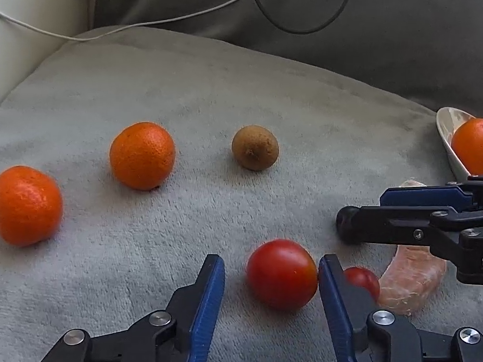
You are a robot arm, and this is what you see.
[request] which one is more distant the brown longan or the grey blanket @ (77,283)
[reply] The brown longan is the more distant one.
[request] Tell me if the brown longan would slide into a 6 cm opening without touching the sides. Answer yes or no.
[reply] yes
